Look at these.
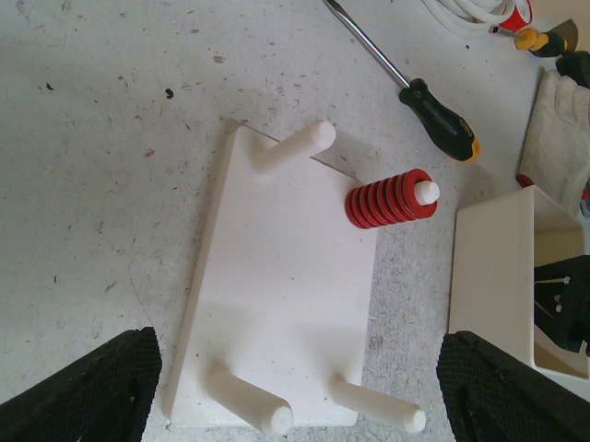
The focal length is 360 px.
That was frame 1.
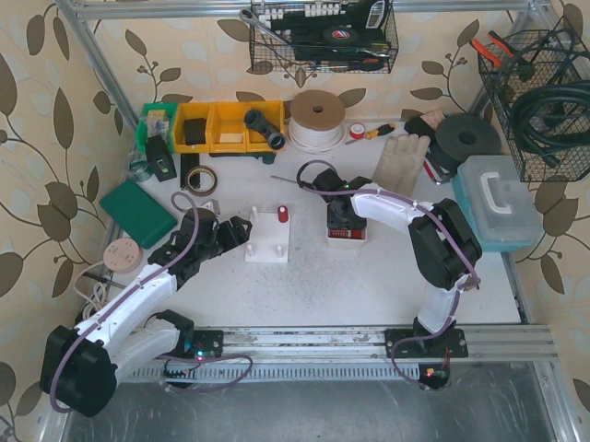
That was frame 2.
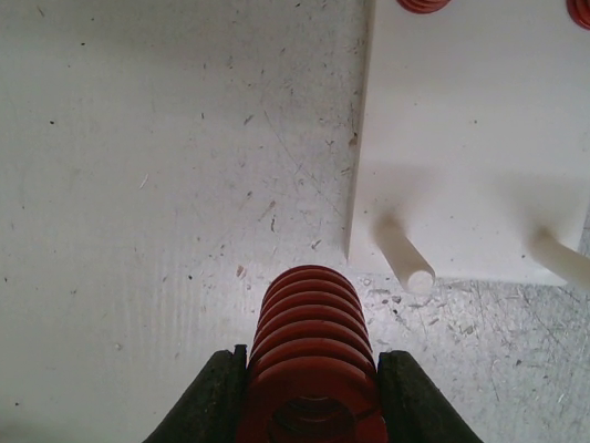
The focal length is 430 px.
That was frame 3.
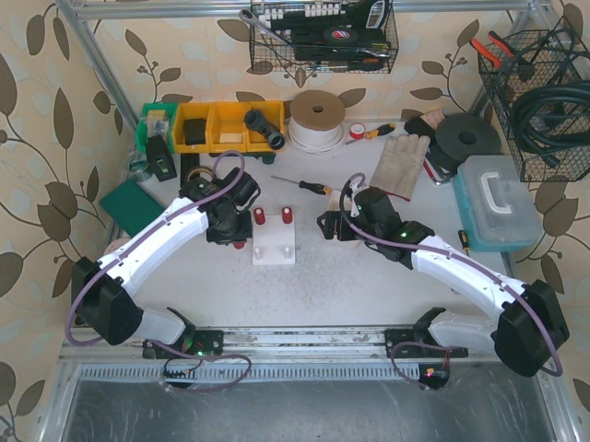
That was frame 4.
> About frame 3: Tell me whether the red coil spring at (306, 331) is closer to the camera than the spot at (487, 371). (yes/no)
Yes.
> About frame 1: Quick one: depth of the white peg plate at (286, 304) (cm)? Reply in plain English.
Relative to the camera, the white peg plate at (286, 304) sits at a depth of 20.6 cm.
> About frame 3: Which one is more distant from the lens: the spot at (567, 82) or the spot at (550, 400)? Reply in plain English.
Between the spot at (567, 82) and the spot at (550, 400), the more distant from the lens is the spot at (550, 400).
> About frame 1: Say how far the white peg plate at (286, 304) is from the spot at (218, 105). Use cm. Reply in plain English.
The real-world distance between the white peg plate at (286, 304) and the spot at (218, 105) is approximately 12.4 cm.
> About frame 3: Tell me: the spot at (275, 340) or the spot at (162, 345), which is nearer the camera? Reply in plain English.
Of the spot at (275, 340) and the spot at (162, 345), nearest the camera position is the spot at (275, 340).
